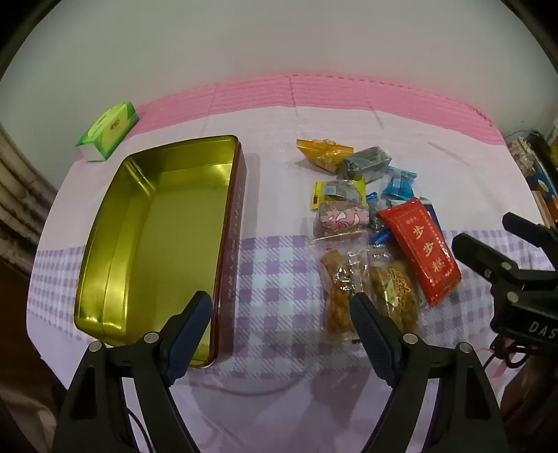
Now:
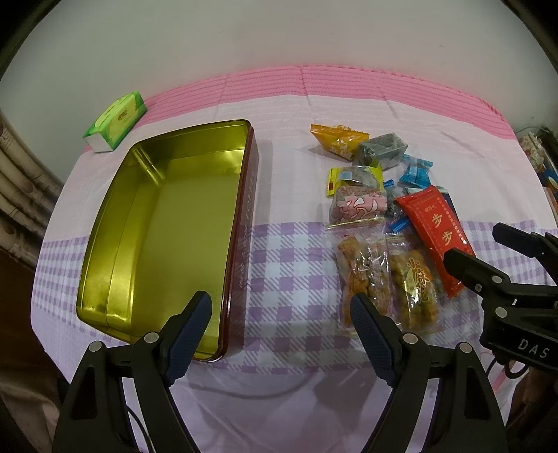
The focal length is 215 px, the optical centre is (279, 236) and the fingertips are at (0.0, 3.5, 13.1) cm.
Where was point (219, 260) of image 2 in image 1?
[209, 270]
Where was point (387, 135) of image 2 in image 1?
[372, 148]
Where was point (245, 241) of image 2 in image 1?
[233, 254]
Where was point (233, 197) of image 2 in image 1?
[221, 210]
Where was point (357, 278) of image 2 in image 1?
[339, 289]
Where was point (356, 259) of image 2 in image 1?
[338, 272]
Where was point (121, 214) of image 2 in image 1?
[115, 225]
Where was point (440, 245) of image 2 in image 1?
[421, 256]
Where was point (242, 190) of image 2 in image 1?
[230, 204]
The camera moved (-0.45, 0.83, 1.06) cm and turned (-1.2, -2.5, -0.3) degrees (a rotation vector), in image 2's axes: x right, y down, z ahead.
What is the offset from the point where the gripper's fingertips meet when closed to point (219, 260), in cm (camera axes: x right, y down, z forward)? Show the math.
Match in image 1: (209, 270)
Lens distortion: small
With the camera's turn undone = (209, 270) rotated by (1.2, 2.5, 0.3) degrees = (219, 265)
Disparity in y = 265 - 260 = 5 px, too small to triangulate
Estimated depth ≈ 19.7 cm
Right of the camera ≈ -5.8 cm
Down from the camera ≈ 2.3 cm
Offset = (right, down, depth) - fingertips = (-5.8, 2.3, 19.7) - (0.0, 3.5, 13.1) = (-5.8, -1.2, 6.6) cm
Between the fingers? no
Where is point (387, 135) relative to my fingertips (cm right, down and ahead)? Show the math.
Match in image 1: (372, 148)
Lens distortion: too large to triangulate
Estimated depth ≈ 20.4 cm
Right of the camera ≈ 12.4 cm
Down from the camera ≈ -11.6 cm
Offset = (right, down, depth) - fingertips = (12.4, -11.6, 20.4) - (0.0, 3.5, 13.1) = (12.4, -15.1, 7.3) cm
Between the fingers? no
